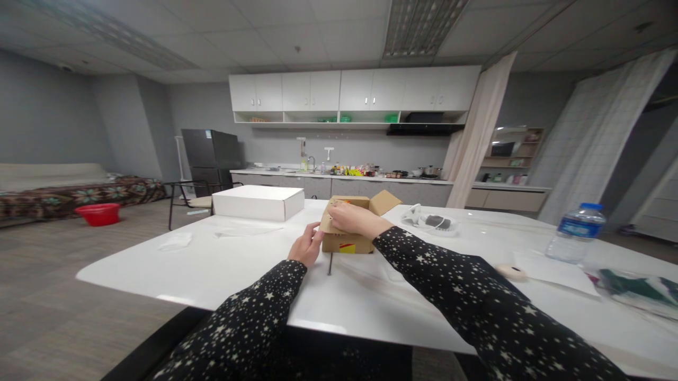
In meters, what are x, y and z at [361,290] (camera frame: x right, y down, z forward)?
(0.048, 0.271, 0.347)

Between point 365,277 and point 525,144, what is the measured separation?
3666 mm

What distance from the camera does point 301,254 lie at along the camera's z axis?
0.363 metres

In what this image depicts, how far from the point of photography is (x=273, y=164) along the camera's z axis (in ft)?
9.851

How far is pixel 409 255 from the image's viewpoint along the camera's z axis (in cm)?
24.7

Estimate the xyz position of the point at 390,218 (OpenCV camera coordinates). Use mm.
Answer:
(240, 156, 775)

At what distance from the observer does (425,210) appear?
1292 mm

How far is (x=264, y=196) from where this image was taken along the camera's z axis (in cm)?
72.5

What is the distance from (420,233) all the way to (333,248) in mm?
384

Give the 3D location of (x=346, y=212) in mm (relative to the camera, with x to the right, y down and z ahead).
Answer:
(16, 53, 333)

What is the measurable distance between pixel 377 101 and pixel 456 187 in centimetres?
179.1

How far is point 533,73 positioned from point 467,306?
331.5 centimetres

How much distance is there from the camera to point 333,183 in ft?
7.872

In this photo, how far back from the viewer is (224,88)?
242.5cm

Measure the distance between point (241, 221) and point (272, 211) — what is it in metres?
0.143

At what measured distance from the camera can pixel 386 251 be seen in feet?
0.886

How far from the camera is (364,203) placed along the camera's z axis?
0.641 metres
